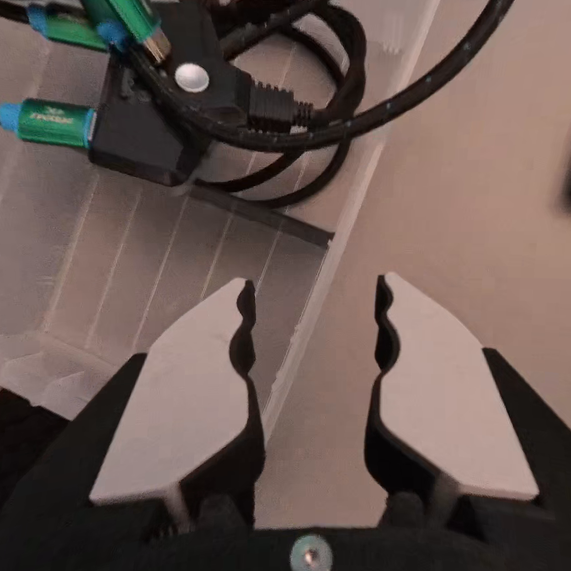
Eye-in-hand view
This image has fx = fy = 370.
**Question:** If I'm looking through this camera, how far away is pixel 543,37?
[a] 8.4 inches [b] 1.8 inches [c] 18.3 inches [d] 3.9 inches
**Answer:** a

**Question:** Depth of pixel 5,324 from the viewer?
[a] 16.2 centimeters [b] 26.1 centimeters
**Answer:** b

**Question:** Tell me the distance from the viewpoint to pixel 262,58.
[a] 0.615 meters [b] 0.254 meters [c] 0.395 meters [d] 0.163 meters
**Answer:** b

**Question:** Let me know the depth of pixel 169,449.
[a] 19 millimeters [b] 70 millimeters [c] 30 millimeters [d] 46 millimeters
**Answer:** b

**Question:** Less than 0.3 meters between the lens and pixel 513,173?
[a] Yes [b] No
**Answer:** a

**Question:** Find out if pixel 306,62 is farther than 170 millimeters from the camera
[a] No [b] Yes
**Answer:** b

